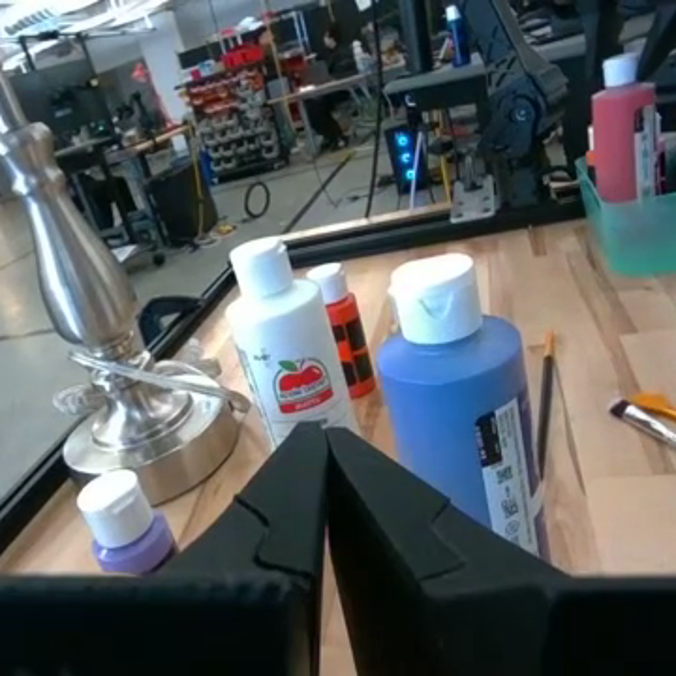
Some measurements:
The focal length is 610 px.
Prompt: For the next grasp on the blue bottle at x=460, y=414, shift left or shift right?
Response: Right!

Prompt: Quick one: depth of the blue bottle at x=460, y=414? Answer in meters. A rough figure will do.
Response: 0.21 m from the camera.

